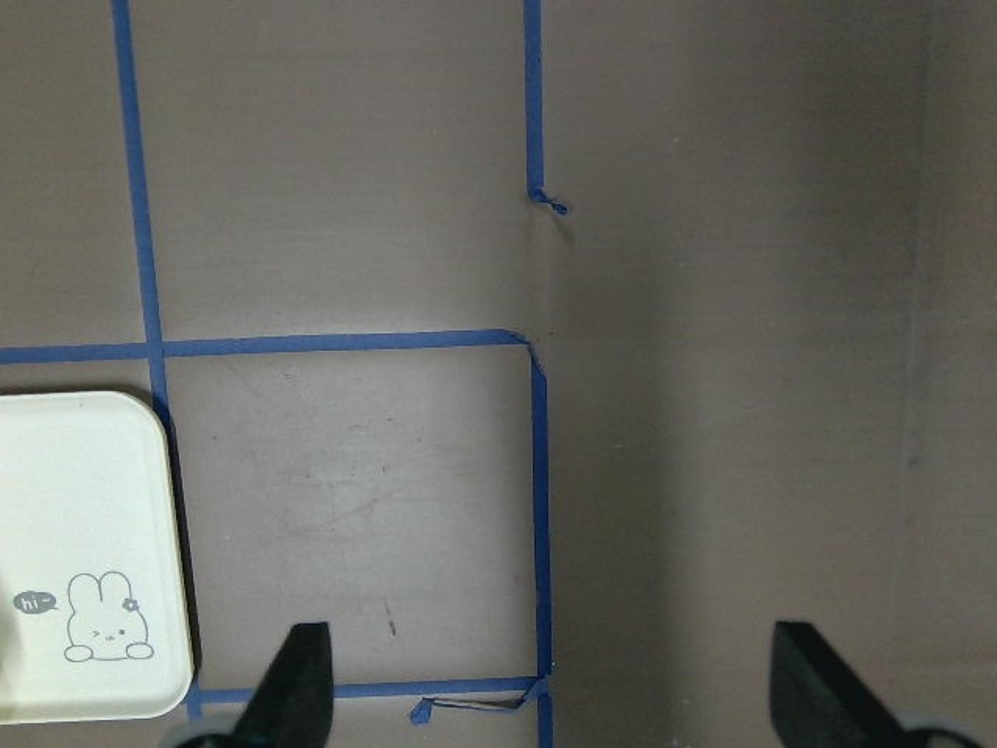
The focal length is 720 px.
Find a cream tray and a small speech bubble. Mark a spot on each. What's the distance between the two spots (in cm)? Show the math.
Cream tray: pixel (95, 516), depth ≈ 46.7 cm
Small speech bubble: pixel (35, 599), depth ≈ 47.6 cm
Difference in the image plane ≈ 7.3 cm
Depth difference = 47.6 − 46.7 = 0.9 cm
Straight-line distance = √(difference in the image plane² + depth difference²) = √(7.3² + 0.9²) = 7.4 cm
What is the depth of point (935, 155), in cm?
44.4
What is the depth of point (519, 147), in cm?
43.7
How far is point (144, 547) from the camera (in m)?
0.471
